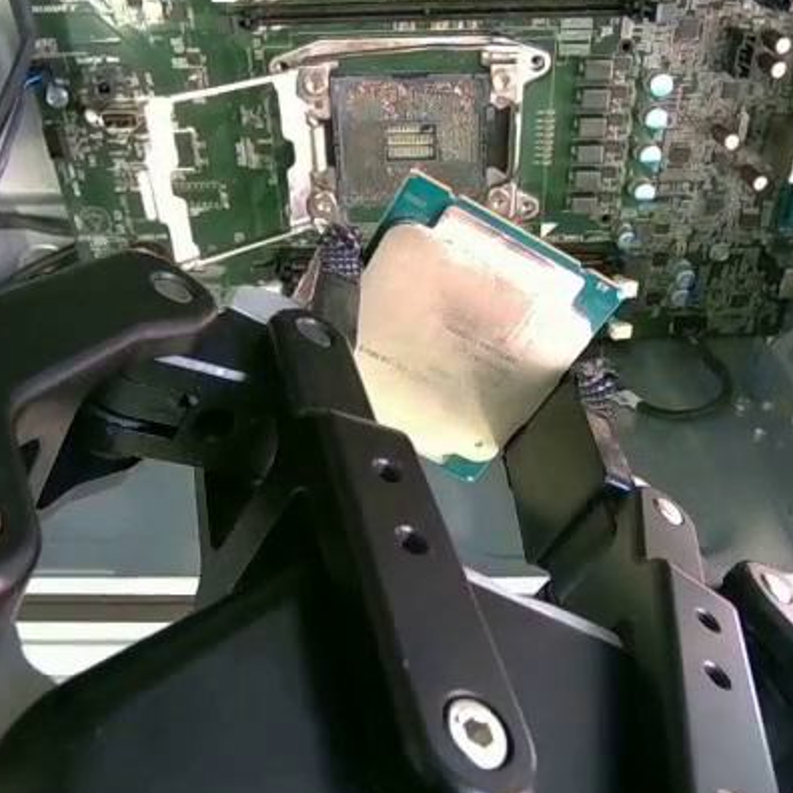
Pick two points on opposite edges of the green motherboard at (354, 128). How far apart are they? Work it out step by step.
True span ≈ 27.9 cm
Edges: (45, 128), (771, 128)
Span in the image = 771 - 45 = 726 px
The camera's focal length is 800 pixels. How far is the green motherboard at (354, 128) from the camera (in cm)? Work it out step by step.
Depth = focal length · true span / span in the image = 800 · 27.9 / 726 = 30.7 cm
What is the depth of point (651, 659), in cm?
8.5
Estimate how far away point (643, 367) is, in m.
0.340
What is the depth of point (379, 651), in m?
0.065
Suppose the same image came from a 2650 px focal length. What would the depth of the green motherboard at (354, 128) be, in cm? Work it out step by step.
Depth = focal length · true span / span in the image = 2650 · 27.9 / 726 = 101.8 cm
